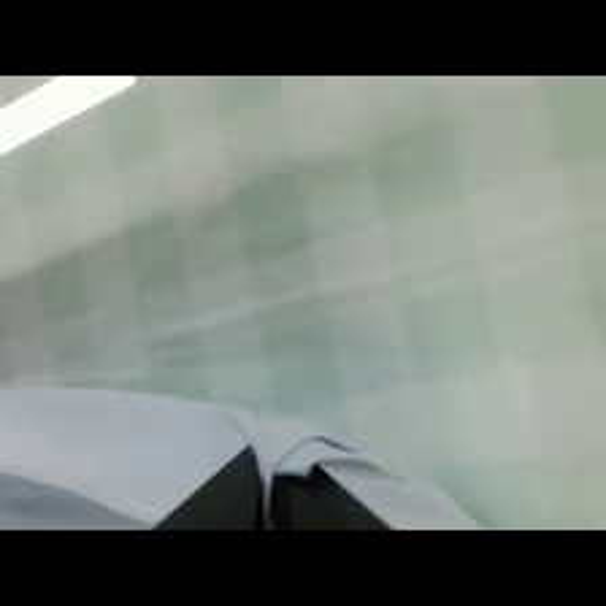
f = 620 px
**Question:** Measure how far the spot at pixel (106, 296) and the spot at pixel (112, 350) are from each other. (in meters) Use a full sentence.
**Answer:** A straight line from the spot at pixel (106, 296) to the spot at pixel (112, 350) would be 0.034 meters long.

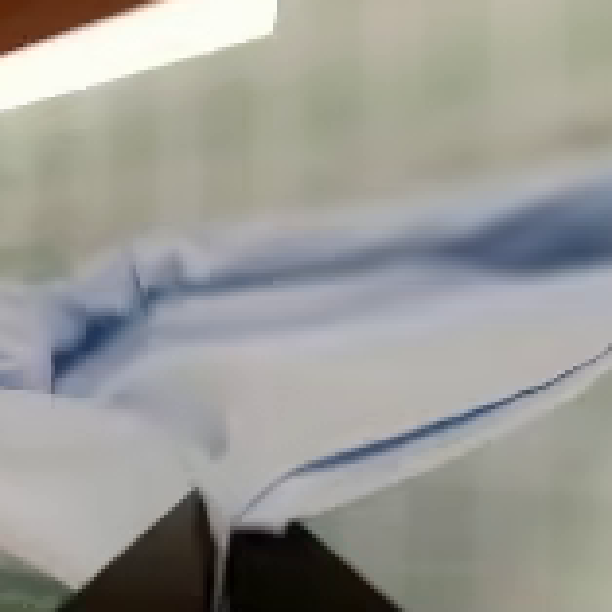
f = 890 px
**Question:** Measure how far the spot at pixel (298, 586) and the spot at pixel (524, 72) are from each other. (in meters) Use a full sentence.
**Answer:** A straight line from the spot at pixel (298, 586) to the spot at pixel (524, 72) would be 0.404 meters long.

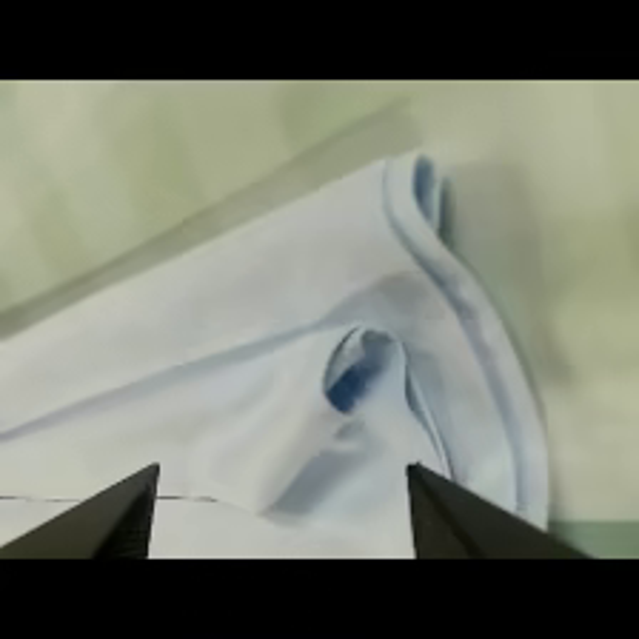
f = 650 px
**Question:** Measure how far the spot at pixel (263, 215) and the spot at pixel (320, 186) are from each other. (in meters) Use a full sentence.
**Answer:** A straight line from the spot at pixel (263, 215) to the spot at pixel (320, 186) would be 0.026 meters long.

